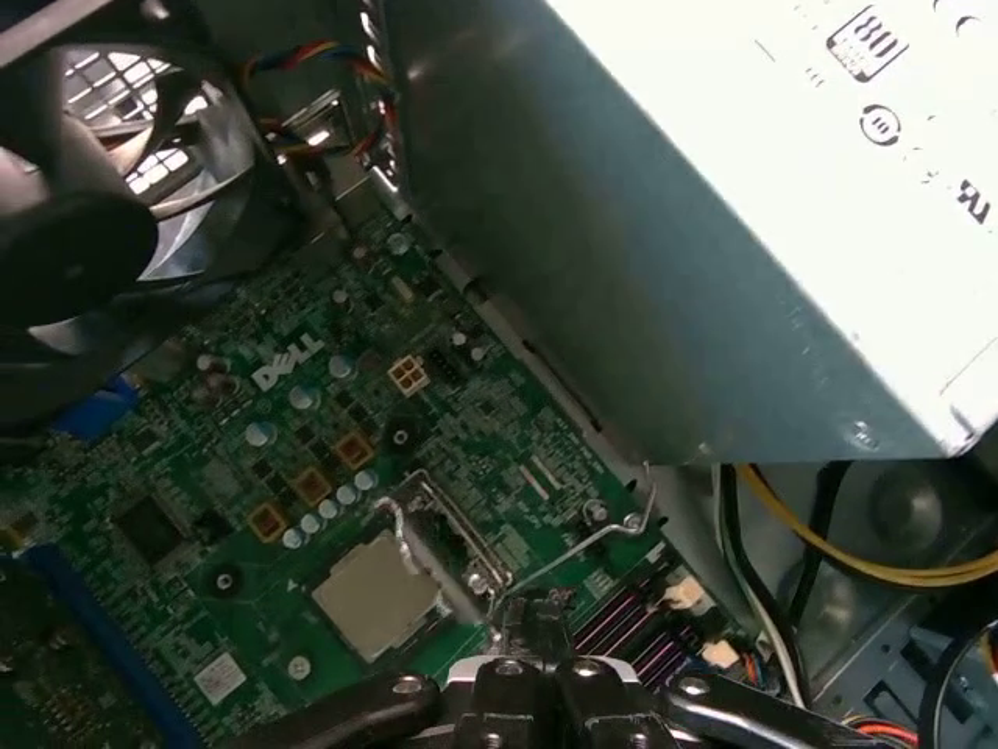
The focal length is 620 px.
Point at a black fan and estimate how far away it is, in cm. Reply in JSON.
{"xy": [99, 284], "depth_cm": 13.0}
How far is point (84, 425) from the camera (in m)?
0.20
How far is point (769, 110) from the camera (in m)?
0.09
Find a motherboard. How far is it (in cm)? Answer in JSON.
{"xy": [334, 472], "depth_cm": 21.3}
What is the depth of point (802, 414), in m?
0.11
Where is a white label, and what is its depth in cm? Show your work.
Pixel: (223, 678)
Edge pixels: (202, 693), (236, 665)
Span in pixels = sqrt((236 - 202)^2 + (693 - 665)^2) = 44 px
Real span ≈ 1.4 cm
Depth = focal length * real span / span in pixels = 620 * 1.4 / 44 = 19.7 cm
